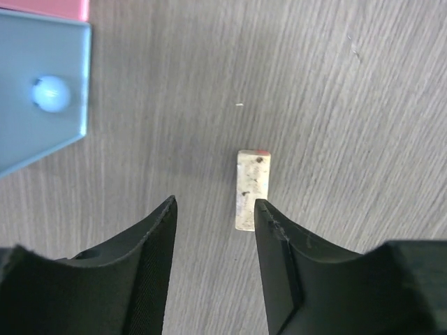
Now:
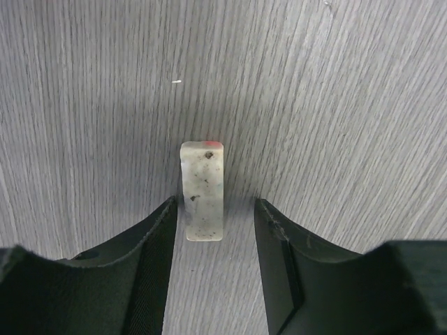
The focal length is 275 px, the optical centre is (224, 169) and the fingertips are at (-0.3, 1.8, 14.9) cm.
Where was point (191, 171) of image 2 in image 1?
[245, 171]
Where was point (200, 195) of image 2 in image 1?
[250, 191]
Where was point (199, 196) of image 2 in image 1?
[249, 192]
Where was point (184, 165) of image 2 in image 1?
[240, 166]
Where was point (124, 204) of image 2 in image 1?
[188, 197]
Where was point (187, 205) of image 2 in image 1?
[238, 199]
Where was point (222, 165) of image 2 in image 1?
[268, 169]
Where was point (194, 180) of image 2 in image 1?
[246, 179]
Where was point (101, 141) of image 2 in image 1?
[178, 145]
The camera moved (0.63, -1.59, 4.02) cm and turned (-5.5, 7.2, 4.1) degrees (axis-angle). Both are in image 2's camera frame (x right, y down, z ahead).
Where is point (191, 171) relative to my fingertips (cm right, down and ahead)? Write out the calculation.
In image 1: (245, 171)
Lens distortion: small
With the camera's turn undone = (245, 171) rotated by (5.5, -7.2, -4.1) degrees = (210, 144)
Parallax in y = 144 − 171 = -27 px
Pixels from centre = 144 − 169 = -25 px
Depth = (focal length × move down − pixels from centre × move ahead) ÷ parallax = (275 × (-1.59) − (-25) × 4.02) ÷ (-27) = (-437.25 − (-100.5)) ÷ (-27) = -336.75 ÷ (-27) = 12.5 cm
Right of the camera = (x − centre x) × depth ÷ focal length = (191 − 224) × 12.5 ÷ 275 = -1.5 cm
Down from the camera = (y − centre y) × depth ÷ focal length = (171 − 169) × 12.5 ÷ 275 = 0.1 cm
From the fingertips = (right, down, depth) − fingertips = (-1.5, 0.1, 12.5) − (-0.3, 1.8, 14.9) = (-1.2, -1.7, -2.4) cm
Between the fingers? no
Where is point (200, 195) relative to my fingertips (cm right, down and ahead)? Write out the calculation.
In image 1: (250, 191)
Lens distortion: small
With the camera's turn undone = (250, 191) rotated by (5.5, -7.2, -4.1) degrees = (216, 164)
Parallax in y = 164 − 195 = -31 px
Pixels from centre = 164 − 169 = -5 px
Depth = (focal length × move down − pixels from centre × move ahead) ÷ parallax = (275 × (-1.59) − (-5) × 4.02) ÷ (-31) = (-437.25 − (-20.1)) ÷ (-31) = -417.15 ÷ (-31) = 13.5 cm
Right of the camera = (x − centre x) × depth ÷ focal length = (200 − 224) × 13.5 ÷ 275 = -1.2 cm
Down from the camera = (y − centre y) × depth ÷ focal length = (195 − 169) × 13.5 ÷ 275 = 1.3 cm
From the fingertips = (right, down, depth) − fingertips = (-1.2, 1.3, 13.5) − (-0.3, 1.8, 14.9) = (-0.9, -0.5, -1.4) cm
Between the fingers? maybe
